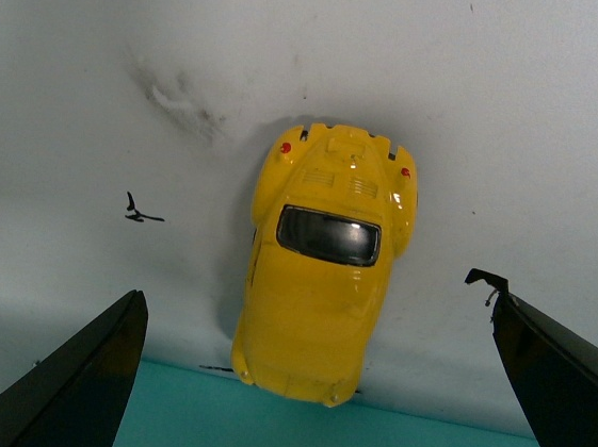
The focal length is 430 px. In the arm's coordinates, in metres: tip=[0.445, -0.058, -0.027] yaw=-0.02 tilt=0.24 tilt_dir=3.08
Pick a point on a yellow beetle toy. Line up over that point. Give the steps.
Yellow beetle toy: pixel (326, 263)
Going straight down, the gripper lands at: (314, 275)
Gap right in the picture ≈ 0.003 m
Gap up in the picture ≈ 0.003 m
Picture right, in the arm's axes = (cos(yaw), sin(yaw)) = (cos(-0.02), sin(-0.02)) = (1.000, -0.020)
Picture up, in the arm's axes = (-sin(yaw), cos(yaw)) = (0.020, 1.000)
Move = gap right * picture right + gap up * picture up = 0.003 * (1.000, -0.020) + 0.003 * (0.020, 1.000) = (0.003, 0.003) m
Goal = tip + move = (0.445, -0.058) + (0.003, 0.003) = (0.448, -0.055) m
Distance to move = sqrt(0.003^2 + 0.003^2) = 0.004 m
Lined up before the move (within 0.02 m)? 0.004 < 0.02, so yes
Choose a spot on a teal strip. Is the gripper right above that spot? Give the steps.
Teal strip: pixel (253, 427)
Going straight down, the gripper lands at: (314, 275)
Gap right in the picture ≈ -0.019 m
Gap up in the picture ≈ -0.091 m
Picture right, in the arm's axes = (cos(yaw), sin(yaw)) = (cos(-0.02), sin(-0.02)) = (1.000, -0.020)
Picture up, in the arm's axes = (-sin(yaw), cos(yaw)) = (0.020, 1.000)
Move = gap right * picture right + gap up * picture up = -0.019 * (1.000, -0.020) + (-0.091) * (0.020, 1.000) = (-0.021, -0.091) m
Goal = tip + move = (0.445, -0.058) + (-0.021, -0.091) = (0.424, -0.149) m
Distance to move = sqrt((-0.021)^2 + (-0.091)^2) = 0.093 m
Lined up (within 0.02 m)? 0.093 >= 0.02, so no
